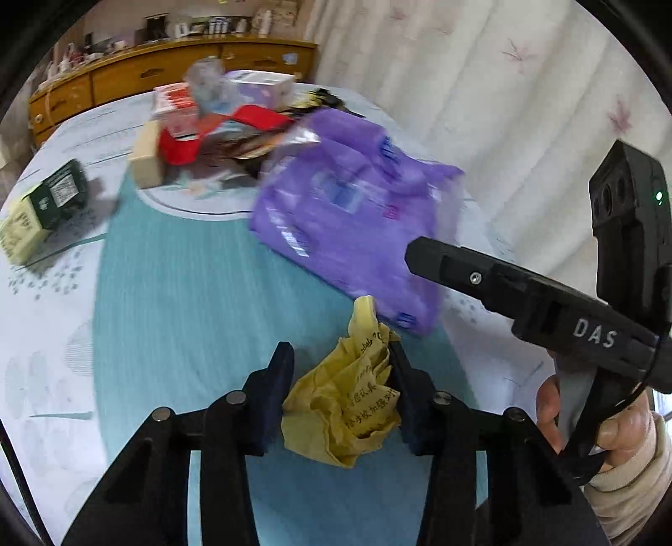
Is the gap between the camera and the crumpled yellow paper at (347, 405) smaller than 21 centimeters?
yes
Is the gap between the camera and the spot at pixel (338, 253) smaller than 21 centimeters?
yes
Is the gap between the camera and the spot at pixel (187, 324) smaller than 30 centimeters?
yes
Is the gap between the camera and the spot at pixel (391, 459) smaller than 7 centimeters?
no
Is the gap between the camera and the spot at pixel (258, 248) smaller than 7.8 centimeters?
no
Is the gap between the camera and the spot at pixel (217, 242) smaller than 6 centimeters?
no
